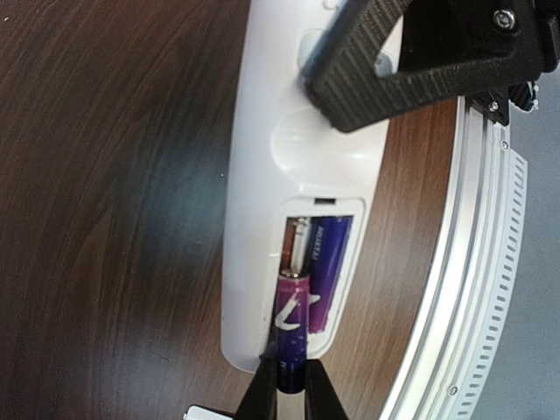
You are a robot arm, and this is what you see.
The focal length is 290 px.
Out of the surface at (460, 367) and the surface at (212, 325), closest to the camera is the surface at (212, 325).
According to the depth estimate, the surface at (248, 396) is 6.8 centimeters from the camera.
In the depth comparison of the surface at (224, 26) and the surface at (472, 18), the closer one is the surface at (472, 18).
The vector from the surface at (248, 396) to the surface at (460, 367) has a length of 27.1 centimeters.
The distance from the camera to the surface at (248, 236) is 7.6 centimeters.
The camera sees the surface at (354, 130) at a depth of 6.3 centimeters.
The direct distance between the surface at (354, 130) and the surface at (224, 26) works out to 24.0 centimeters.
